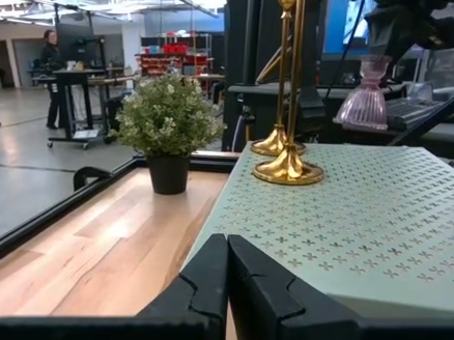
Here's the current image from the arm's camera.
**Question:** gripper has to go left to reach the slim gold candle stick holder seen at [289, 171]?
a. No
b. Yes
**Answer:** a. No

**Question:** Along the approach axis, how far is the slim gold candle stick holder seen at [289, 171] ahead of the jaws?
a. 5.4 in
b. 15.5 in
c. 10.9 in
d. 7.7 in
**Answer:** d. 7.7 in

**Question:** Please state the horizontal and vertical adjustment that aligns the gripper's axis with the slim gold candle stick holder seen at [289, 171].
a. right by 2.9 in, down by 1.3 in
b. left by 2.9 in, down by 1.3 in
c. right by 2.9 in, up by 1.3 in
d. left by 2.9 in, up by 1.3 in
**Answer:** a. right by 2.9 in, down by 1.3 in

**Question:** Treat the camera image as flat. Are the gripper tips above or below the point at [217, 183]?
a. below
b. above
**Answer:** a. below

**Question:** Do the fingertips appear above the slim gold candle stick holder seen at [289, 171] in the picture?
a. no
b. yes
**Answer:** a. no

